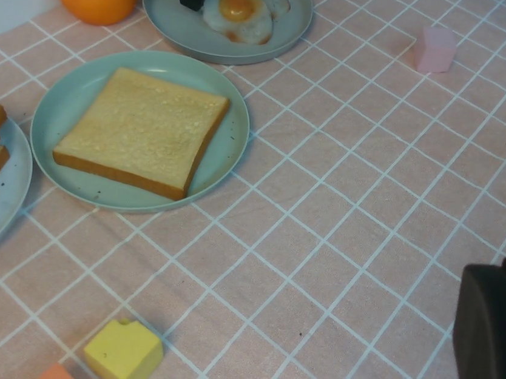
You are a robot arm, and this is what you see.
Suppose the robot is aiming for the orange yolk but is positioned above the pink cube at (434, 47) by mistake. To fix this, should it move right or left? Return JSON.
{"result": "left"}
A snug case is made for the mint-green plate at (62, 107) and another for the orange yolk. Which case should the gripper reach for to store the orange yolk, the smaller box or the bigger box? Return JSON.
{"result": "the smaller box"}
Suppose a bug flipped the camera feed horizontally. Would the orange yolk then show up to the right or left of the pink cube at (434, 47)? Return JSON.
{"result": "right"}
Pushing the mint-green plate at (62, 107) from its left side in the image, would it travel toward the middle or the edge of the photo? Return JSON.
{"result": "the middle"}
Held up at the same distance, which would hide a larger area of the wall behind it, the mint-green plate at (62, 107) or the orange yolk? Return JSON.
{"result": "the mint-green plate"}
